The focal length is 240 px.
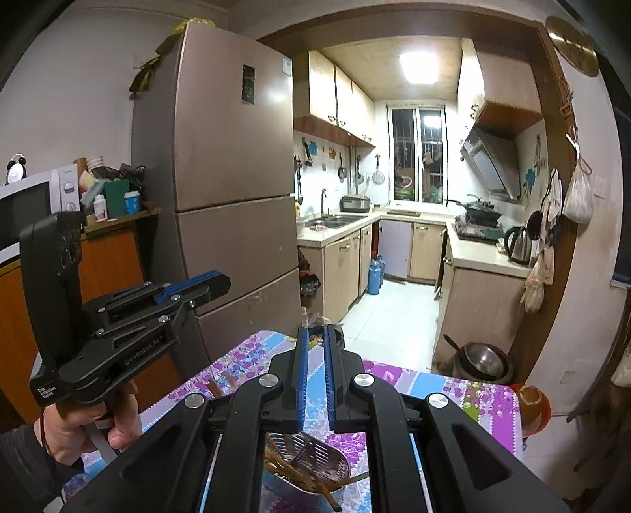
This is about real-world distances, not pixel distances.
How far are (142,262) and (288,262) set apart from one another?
68.5 cm

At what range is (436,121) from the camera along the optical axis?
2401mm

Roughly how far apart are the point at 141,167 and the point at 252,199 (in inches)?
20.31

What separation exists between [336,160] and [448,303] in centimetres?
215.6

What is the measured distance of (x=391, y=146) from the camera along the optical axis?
2.749 meters

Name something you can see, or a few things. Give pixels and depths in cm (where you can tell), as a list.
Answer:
- kettle (519,245): 101.4 cm
- flowered tablecloth (434,386): 46.9 cm
- loose chopstick (215,389)
- metal utensil holder (312,474)
- tall fridge (233,178): 75.5 cm
- metal pot (483,361): 105.8 cm

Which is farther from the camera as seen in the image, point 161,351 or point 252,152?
point 252,152

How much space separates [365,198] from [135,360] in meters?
2.912

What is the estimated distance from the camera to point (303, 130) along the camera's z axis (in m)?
1.901

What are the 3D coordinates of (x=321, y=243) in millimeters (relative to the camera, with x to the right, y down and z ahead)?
(46, -163, 1522)

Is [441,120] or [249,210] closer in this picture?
[249,210]

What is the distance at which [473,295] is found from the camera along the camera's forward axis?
3.702ft

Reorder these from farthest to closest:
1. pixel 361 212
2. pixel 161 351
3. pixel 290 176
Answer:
pixel 361 212
pixel 290 176
pixel 161 351

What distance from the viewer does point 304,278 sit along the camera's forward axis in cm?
161.4

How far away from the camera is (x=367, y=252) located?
2.395m

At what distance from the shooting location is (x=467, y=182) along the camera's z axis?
2.393 metres

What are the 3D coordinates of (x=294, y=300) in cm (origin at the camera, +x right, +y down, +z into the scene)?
(-9.6, 15.5, 118.9)

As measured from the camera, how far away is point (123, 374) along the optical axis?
8.8 centimetres
